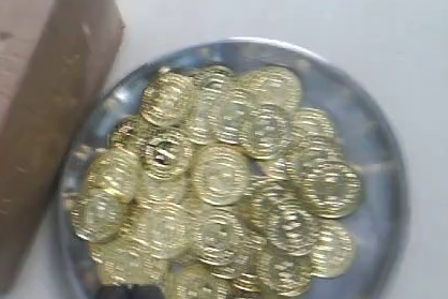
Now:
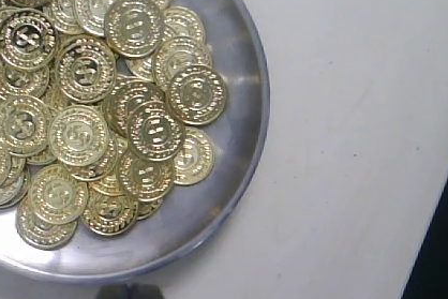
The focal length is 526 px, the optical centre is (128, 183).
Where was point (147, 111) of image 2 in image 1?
[282, 209]
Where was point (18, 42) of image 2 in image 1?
[158, 156]
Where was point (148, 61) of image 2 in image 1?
[279, 161]
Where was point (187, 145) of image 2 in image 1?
[325, 238]
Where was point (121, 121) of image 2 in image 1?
[258, 220]
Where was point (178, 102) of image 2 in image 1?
[313, 197]
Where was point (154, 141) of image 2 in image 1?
[292, 237]
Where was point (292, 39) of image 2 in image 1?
[424, 127]
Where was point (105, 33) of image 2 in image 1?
[236, 140]
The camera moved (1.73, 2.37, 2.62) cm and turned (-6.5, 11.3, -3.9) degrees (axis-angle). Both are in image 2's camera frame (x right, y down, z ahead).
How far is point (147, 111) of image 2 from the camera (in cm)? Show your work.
In image 1: (282, 209)
Lens distortion: small
With the camera's turn undone = (282, 209) rotated by (6.5, -11.3, 3.9) degrees = (174, 156)
Parallax in y = 156 - 111 = 45 px
Pixels from centre = 156 - 183 = -27 px
Depth = (focal length · move down - pixels from centre · move ahead) / parallax = (526 · 2.37 - (-27) · 2.62) / 45 = (1246.62 - (-70.74)) / 45 = 1317.36 / 45 = 29.3 cm
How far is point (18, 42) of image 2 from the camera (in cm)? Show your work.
In image 1: (158, 156)
Lens distortion: small
With the camera's turn undone = (158, 156) rotated by (6.5, -11.3, 3.9) degrees = (57, 94)
Parallax in y = 94 - 42 = 52 px
Pixels from centre = 94 - 183 = -89 px
Depth = (focal length · move down - pixels from centre · move ahead) / parallax = (526 · 2.37 - (-89) · 2.62) / 52 = (1246.62 - (-233.18)) / 52 = 1479.8 / 52 = 28.5 cm
